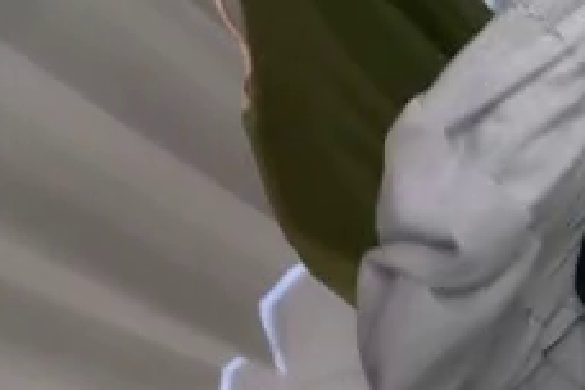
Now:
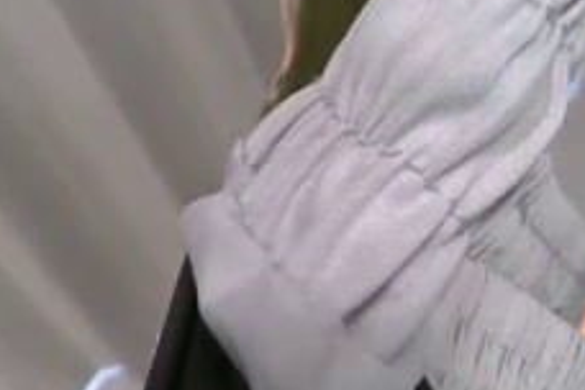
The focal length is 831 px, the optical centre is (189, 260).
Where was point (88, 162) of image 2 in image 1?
[134, 194]
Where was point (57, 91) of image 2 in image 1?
[78, 144]
